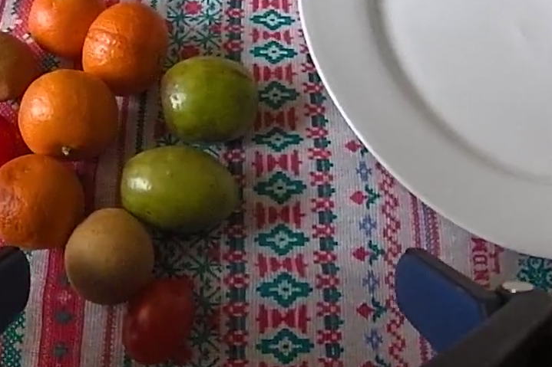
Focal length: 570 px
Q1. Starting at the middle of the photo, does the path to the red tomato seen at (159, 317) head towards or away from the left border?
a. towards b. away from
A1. a

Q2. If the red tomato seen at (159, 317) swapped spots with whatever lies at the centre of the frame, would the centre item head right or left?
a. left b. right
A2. a

